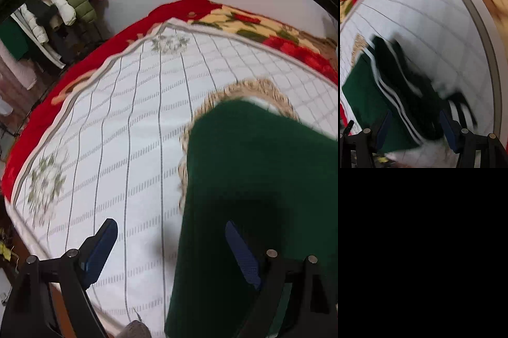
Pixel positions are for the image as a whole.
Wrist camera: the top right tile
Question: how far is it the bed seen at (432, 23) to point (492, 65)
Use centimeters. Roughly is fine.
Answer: 17cm

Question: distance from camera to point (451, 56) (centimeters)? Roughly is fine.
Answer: 21cm

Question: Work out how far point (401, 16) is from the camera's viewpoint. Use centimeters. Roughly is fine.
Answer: 23cm

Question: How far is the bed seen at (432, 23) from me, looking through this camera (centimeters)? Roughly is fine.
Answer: 21cm

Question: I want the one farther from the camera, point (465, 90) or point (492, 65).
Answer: point (465, 90)

